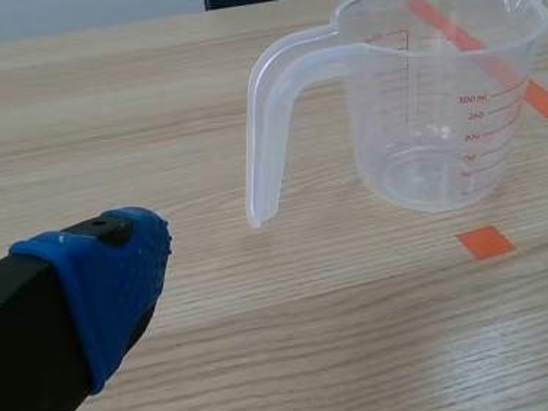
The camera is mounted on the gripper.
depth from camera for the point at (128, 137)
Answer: 14.9 inches
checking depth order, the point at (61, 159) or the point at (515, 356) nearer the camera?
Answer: The point at (515, 356)
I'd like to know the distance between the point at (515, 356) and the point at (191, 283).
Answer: 5.5 inches
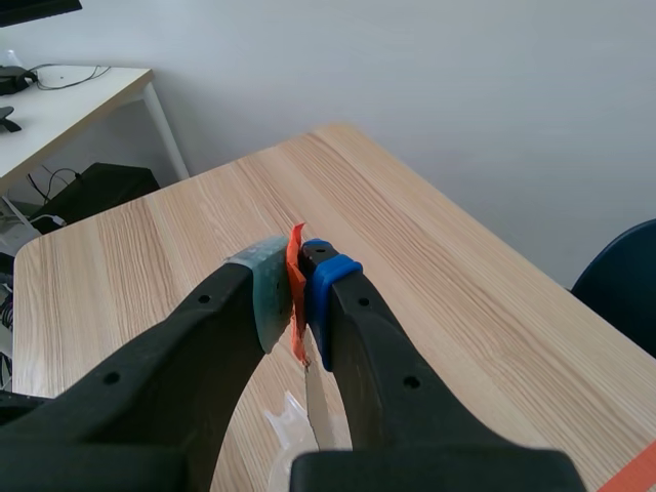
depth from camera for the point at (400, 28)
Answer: 33.5 inches
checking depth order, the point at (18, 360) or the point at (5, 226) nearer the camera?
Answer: The point at (18, 360)
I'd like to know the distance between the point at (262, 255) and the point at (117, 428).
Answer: 2.3 inches
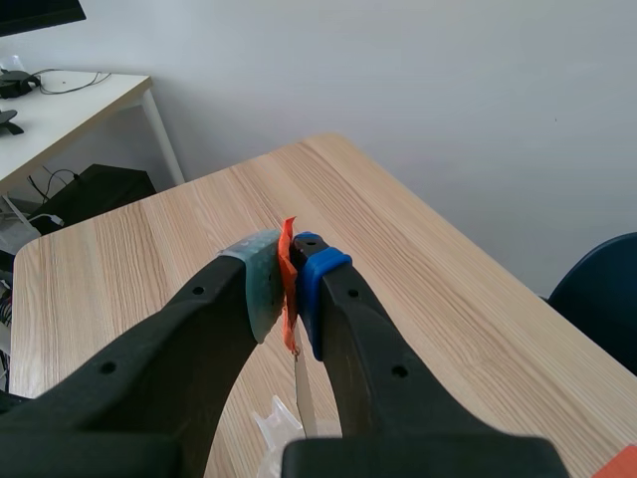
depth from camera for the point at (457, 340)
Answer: 17.9 inches
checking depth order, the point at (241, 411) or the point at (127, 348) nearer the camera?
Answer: The point at (127, 348)
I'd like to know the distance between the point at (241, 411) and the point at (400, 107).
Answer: 31.4 inches
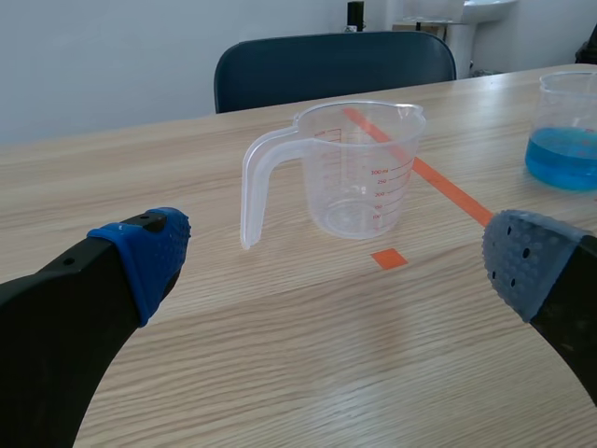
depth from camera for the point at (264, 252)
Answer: 11.2 inches
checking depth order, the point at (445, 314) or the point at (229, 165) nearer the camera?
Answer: The point at (445, 314)
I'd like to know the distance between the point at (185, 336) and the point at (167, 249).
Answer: 5.6 inches
